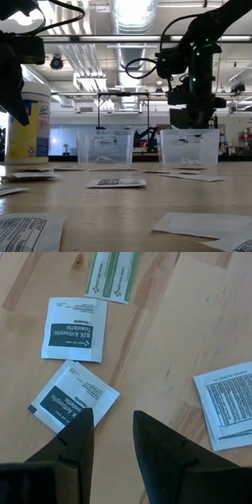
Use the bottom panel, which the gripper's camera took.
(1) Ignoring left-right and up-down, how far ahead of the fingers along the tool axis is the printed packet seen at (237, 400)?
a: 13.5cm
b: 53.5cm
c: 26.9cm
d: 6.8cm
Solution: d: 6.8cm
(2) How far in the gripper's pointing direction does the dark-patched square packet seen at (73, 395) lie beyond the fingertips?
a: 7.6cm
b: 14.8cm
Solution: a: 7.6cm
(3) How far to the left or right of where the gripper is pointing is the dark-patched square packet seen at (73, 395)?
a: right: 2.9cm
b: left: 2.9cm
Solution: b: left: 2.9cm
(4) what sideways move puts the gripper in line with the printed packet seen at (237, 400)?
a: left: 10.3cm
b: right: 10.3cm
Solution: b: right: 10.3cm
